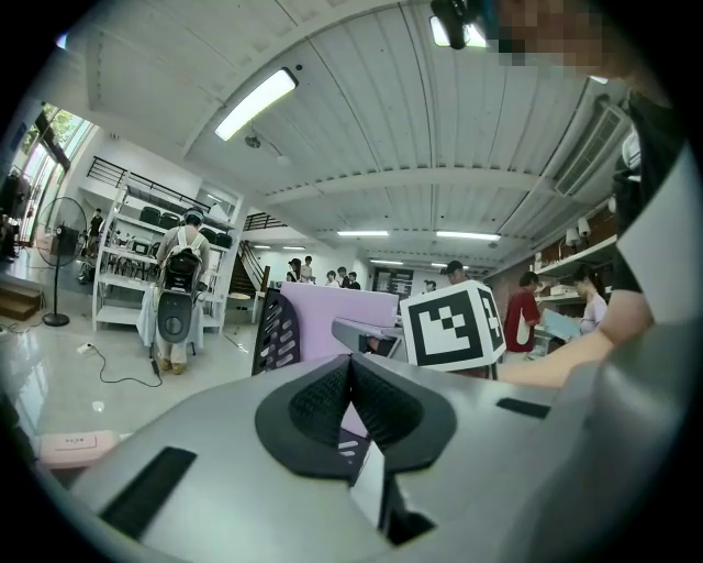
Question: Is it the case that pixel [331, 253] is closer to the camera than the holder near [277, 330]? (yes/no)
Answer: No.

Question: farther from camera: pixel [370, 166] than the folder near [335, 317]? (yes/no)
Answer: Yes.

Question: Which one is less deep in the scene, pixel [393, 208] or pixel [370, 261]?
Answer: pixel [393, 208]

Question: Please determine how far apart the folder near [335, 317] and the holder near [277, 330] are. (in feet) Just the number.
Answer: 0.4

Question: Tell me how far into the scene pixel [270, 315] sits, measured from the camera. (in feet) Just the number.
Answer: 1.0

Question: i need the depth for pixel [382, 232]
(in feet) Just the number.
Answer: 11.0

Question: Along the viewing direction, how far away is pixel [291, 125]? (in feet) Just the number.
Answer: 5.0

